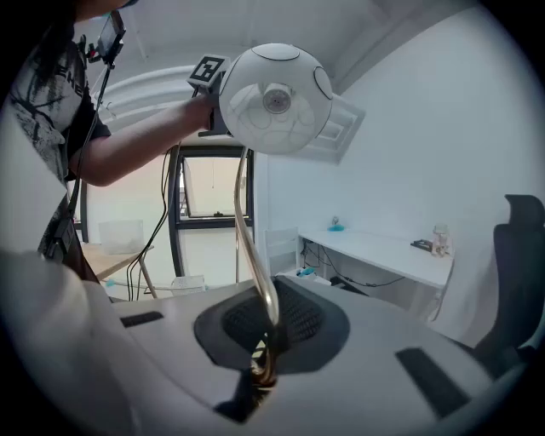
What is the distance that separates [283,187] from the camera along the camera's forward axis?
1.263 meters

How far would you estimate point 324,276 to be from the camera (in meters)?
1.272

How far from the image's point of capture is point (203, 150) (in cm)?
134.2

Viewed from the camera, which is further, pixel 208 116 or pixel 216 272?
pixel 216 272

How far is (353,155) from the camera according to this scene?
119.9 cm

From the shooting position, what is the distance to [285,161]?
1.263 meters

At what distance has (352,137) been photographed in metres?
1.157

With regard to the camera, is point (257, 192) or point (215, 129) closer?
point (215, 129)

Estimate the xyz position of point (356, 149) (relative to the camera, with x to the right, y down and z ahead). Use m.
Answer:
(0.876, -0.718, 1.152)

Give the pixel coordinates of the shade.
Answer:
(275, 99)

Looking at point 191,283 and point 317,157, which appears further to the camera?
point 317,157

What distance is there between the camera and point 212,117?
7.99 inches

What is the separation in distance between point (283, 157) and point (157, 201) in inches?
59.25

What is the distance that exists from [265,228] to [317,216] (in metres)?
0.603

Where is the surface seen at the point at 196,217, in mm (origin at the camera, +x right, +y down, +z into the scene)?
(-984, 16, 1468)

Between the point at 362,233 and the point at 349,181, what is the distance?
0.597m

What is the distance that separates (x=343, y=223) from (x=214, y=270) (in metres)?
1.654

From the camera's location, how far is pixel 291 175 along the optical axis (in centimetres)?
128.7
